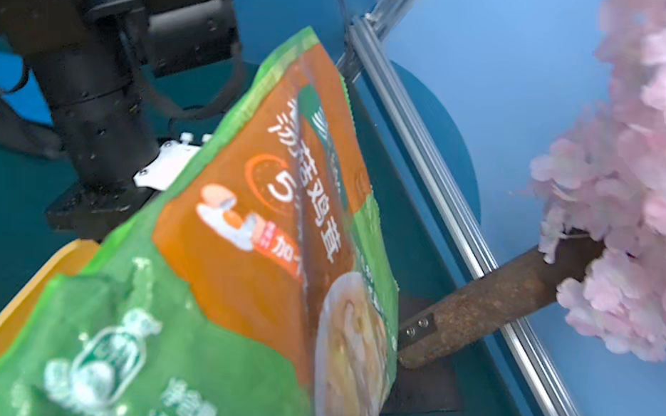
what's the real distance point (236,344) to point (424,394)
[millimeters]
572
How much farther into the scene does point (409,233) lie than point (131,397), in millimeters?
707
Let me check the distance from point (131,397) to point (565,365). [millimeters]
683
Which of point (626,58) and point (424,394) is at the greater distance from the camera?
point (424,394)
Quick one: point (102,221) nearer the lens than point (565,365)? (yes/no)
yes
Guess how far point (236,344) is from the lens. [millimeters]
74
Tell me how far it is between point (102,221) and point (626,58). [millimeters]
307
